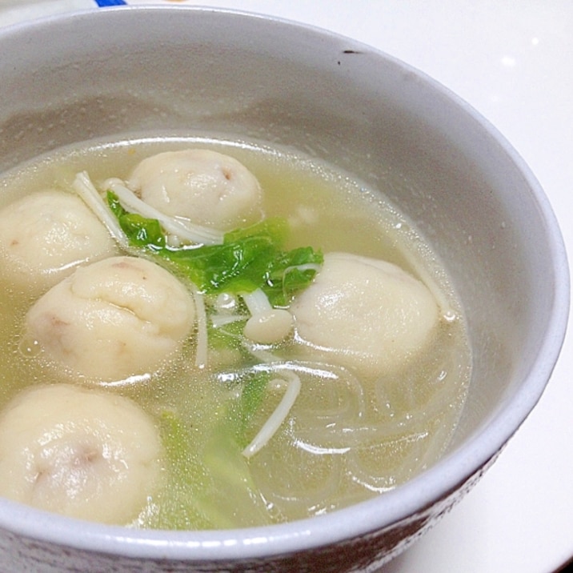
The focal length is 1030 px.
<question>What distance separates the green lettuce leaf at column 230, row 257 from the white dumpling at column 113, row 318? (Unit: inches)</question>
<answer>About 1.6 in.</answer>
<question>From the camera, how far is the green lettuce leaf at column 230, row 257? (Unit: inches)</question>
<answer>About 10.2 in.</answer>
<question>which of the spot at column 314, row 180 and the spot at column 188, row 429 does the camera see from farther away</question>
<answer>The spot at column 314, row 180.</answer>
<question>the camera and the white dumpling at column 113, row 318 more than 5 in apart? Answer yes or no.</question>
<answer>Yes.</answer>
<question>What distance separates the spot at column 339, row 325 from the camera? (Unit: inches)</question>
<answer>About 9.7 in.</answer>
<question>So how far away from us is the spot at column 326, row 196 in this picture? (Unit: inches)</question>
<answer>About 11.5 in.</answer>
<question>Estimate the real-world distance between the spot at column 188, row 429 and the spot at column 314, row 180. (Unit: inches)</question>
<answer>About 3.8 in.</answer>
